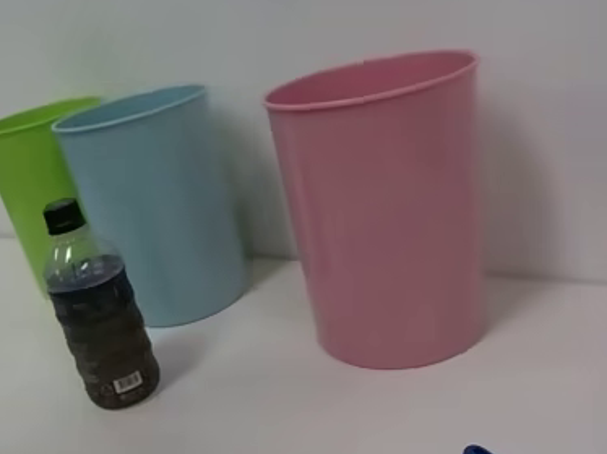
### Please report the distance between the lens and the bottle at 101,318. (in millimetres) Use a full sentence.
The bottle at 101,318 sits 520 millimetres from the camera.

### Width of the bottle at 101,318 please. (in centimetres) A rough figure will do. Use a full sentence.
The span of the bottle at 101,318 from edge to edge is 7 centimetres.

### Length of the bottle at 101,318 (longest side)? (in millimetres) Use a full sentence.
Taking its longest dimension, the bottle at 101,318 measures about 184 millimetres.

